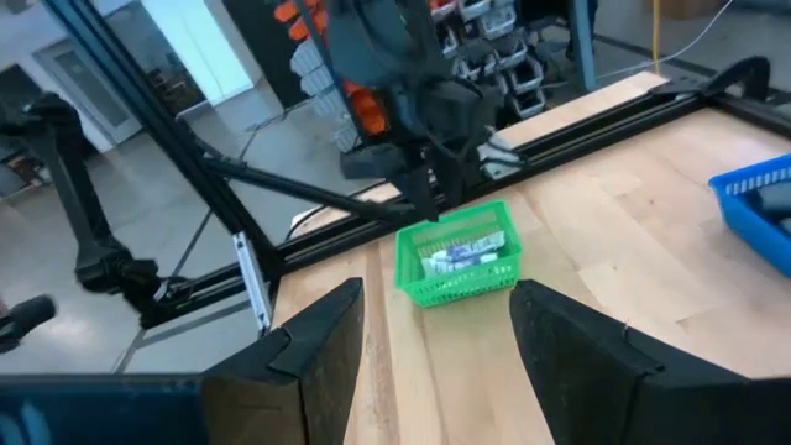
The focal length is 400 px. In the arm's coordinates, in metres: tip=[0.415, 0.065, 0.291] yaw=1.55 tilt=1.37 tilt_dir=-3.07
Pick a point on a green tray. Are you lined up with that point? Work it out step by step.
Green tray: pixel (462, 226)
Spot straight below the gripper: below the picture
Error right in the picture ~ -0.024 m
Error up in the picture ~ 0.373 m
Picture right, in the arm's axes = (cos(yaw), sin(yaw)) = (cos(1.55), sin(1.55)) = (0.021, 1.000)
Picture up, in the arm's axes = (-sin(yaw), cos(yaw)) = (-1.000, 0.021)
Move = error right * picture right + error up * picture up = -0.024 * (0.021, 1.000) + 0.373 * (-1.000, 0.021) = (-0.374, -0.016) m
Target = tip + move = (0.415, 0.065) + (-0.374, -0.016) = (0.041, 0.049) m
Length of the move = sqrt((-0.374)**2 + (-0.016)**2) = 0.374 m
Lined up (within 0.02 m)? 0.374 >= 0.02, so no
